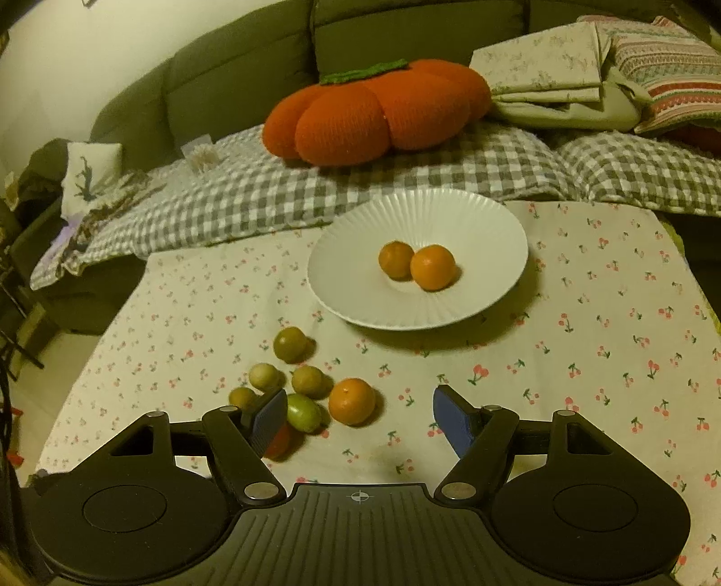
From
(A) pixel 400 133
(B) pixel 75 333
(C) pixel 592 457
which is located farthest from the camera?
(B) pixel 75 333

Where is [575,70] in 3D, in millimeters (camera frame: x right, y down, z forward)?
(343, -387, 351)

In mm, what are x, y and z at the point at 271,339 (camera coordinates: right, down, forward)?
(-88, 26, 322)

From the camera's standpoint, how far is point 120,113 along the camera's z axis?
0.92 metres

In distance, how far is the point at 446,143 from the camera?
422mm

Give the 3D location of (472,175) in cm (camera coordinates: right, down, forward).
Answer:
(13.9, -17.2, 38.2)

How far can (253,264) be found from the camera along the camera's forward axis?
432mm

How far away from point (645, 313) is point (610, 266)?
0.07 m

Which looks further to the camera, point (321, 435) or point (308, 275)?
point (308, 275)

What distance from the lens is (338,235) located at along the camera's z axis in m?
0.36

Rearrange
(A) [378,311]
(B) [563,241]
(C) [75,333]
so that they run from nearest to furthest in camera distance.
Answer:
(A) [378,311] < (B) [563,241] < (C) [75,333]

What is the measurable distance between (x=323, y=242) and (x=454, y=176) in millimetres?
188

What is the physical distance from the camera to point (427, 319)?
0.836ft

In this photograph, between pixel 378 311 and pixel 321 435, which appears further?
pixel 378 311

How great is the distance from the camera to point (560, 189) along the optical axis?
333 mm

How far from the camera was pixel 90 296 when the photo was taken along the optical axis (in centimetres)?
76.3

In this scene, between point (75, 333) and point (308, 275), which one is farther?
point (75, 333)

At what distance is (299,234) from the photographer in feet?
1.46

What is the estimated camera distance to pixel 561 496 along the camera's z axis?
0.162 ft

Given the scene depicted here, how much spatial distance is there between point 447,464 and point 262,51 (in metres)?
1.08

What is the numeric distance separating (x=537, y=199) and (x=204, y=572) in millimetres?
422

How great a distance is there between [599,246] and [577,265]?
44 mm

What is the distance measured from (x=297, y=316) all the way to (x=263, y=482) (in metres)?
0.28
